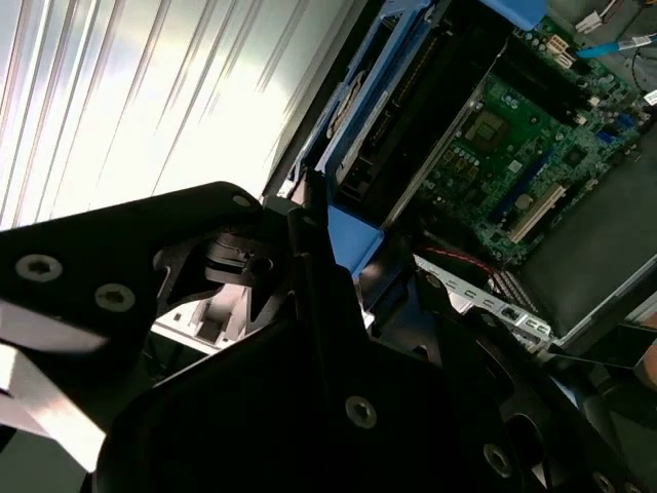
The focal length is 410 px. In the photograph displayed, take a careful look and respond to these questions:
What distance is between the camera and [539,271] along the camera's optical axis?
50.7 centimetres

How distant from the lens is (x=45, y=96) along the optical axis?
0.45 meters

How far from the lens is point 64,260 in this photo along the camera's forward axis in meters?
0.07

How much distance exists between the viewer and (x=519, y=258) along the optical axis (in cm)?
53.6

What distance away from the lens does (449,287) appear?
1.209 ft

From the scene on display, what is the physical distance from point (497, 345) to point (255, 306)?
0.07m

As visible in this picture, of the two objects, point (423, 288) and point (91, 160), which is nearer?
point (423, 288)

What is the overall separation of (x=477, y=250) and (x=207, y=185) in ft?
1.13

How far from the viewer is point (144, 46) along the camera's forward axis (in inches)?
16.75

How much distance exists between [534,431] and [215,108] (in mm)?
449

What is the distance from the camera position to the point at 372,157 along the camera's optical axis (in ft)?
0.45

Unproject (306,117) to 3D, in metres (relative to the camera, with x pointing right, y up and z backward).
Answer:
(-0.023, 0.145, -0.464)

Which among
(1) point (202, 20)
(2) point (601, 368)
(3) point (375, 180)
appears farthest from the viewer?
(2) point (601, 368)

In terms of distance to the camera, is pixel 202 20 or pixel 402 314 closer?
pixel 402 314

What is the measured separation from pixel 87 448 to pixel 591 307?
1.473 feet

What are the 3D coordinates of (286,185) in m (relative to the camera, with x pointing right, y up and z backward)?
(-0.032, 0.047, -0.327)

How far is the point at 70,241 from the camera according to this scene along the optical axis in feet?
0.24

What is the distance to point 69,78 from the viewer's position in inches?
17.33

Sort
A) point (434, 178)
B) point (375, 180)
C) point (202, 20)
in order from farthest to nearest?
1. point (434, 178)
2. point (202, 20)
3. point (375, 180)

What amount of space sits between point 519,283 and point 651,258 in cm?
16.1

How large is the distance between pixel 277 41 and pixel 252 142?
0.370 feet

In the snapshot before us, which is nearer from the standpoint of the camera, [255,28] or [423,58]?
[423,58]

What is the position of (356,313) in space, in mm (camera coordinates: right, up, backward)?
(6, -15, -86)
